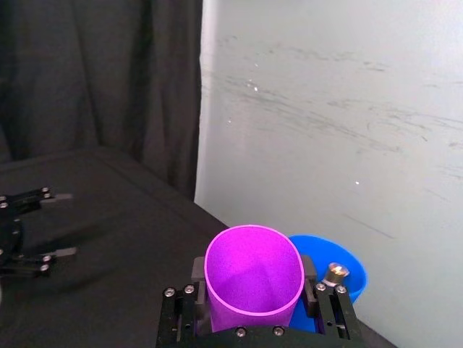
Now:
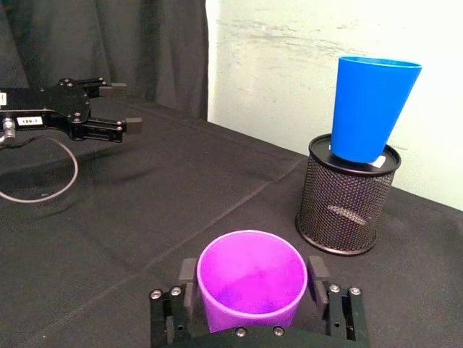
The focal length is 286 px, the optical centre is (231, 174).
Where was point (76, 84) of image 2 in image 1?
[12, 202]
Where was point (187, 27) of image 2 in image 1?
[179, 80]
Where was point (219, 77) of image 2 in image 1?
[211, 128]
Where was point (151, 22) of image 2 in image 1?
[142, 75]
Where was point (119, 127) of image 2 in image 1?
[44, 266]
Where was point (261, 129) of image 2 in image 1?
[249, 186]
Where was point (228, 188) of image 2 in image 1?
hidden
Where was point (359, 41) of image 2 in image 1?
[349, 121]
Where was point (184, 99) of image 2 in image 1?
[173, 149]
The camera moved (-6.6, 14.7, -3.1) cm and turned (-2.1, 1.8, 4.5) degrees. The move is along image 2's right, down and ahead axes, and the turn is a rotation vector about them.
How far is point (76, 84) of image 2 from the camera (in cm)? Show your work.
Same point in image 1: (12, 202)
Lens distortion: small
Corrected for the turn = (12, 202) rotated by (2.1, -1.8, -4.5) degrees = (1, 210)
Disparity in y = 210 - 84 = 126 px
Pixels from centre = 210 - 174 = 36 px
Depth = (focal length · move down - pixels from centre · move ahead) / disparity = (286 · 14.7 - 36 · (-3.1)) / 126 = (4204.2 - (-111.6)) / 126 = 4315.8 / 126 = 34.3 cm
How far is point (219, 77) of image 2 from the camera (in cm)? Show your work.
Same point in image 1: (211, 128)
Lens distortion: small
Corrected for the turn = (211, 128) rotated by (2.1, -1.8, -4.5) degrees = (198, 119)
Disparity in y = 119 - 77 = 42 px
Pixels from centre = 119 - 174 = -55 px
Depth = (focal length · move down - pixels from centre · move ahead) / disparity = (286 · 14.7 - (-55) · (-3.1)) / 42 = (4204.2 - 170.5) / 42 = 4033.7 / 42 = 96.0 cm
